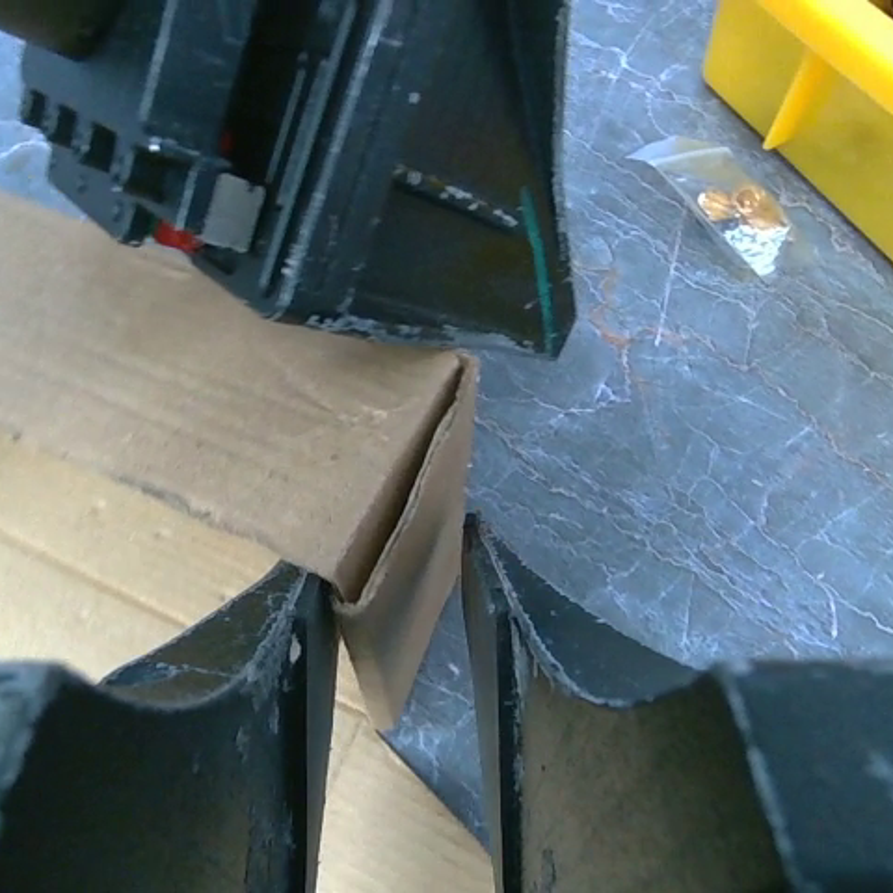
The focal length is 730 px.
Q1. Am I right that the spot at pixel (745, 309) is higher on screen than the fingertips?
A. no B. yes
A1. B. yes

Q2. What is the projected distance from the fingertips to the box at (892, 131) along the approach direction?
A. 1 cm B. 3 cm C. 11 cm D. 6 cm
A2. C. 11 cm

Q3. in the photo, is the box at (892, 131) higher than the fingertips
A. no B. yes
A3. B. yes

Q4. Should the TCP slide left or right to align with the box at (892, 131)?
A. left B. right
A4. B. right

